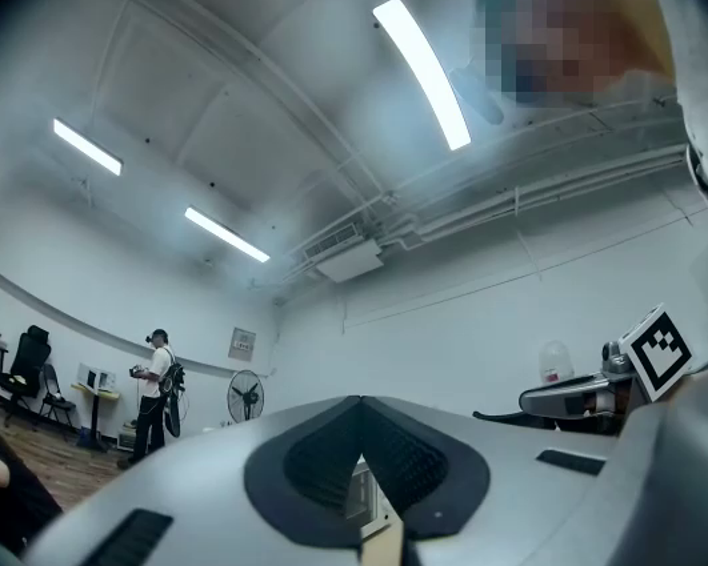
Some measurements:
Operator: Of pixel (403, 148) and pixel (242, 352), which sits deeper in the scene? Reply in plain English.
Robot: I think pixel (242, 352).
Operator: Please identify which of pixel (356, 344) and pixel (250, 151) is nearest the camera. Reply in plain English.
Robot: It's pixel (250, 151).
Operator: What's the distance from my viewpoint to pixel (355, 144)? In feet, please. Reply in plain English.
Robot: Roughly 7.1 feet from the viewpoint.
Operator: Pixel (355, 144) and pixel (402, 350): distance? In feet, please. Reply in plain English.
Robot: It comes to 8.6 feet.
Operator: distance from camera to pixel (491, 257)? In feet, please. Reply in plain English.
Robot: 7.2 feet.
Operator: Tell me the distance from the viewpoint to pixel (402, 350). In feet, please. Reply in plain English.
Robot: It's 7.9 feet away.
